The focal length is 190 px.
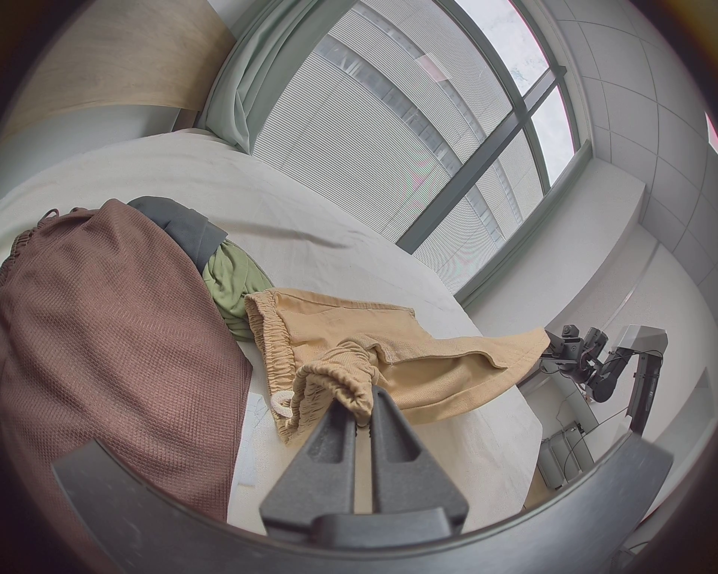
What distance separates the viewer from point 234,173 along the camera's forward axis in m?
0.49

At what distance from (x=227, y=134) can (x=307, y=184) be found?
0.52 m

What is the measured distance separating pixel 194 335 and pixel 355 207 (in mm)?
1239

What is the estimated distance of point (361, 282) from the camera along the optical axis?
50.0cm

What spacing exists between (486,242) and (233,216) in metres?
2.03

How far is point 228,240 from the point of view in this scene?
0.872 ft

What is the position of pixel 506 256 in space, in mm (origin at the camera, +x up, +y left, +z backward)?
(323, -1548, -1700)

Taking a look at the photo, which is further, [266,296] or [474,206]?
[474,206]

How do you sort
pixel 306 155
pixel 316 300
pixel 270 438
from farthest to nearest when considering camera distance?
pixel 306 155 > pixel 316 300 > pixel 270 438

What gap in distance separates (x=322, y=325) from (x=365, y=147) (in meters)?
1.14

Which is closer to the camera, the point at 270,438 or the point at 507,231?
the point at 270,438

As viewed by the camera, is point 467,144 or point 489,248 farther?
point 489,248

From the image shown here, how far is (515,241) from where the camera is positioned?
1626 millimetres

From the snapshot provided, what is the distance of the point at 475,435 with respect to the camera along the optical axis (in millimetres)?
321

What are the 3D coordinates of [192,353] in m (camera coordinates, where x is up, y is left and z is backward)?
(-0.055, 0.139, -0.126)

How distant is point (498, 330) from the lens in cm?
167.7

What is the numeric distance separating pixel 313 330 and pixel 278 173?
0.94 metres

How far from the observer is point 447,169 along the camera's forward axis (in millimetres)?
1191

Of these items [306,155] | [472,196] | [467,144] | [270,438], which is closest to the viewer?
[270,438]

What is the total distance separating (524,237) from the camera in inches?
62.19

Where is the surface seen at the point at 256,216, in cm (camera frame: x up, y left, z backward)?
(16.2, 22.9, -39.0)

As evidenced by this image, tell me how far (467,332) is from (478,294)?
4.090ft

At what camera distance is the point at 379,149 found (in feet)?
3.30
